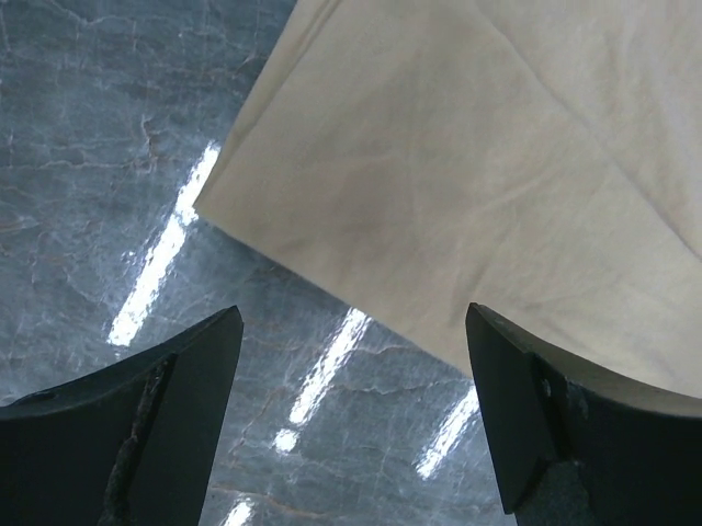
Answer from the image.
[INFO] camera-to-point at (230, 438) distance: 8.0 in.
[INFO] distance the point at (678, 254) to the point at (385, 320): 6.0 in.
[INFO] the point at (678, 254) z-depth: 8.4 in.
[INFO] the point at (308, 203) distance from the point at (97, 58): 3.7 in.
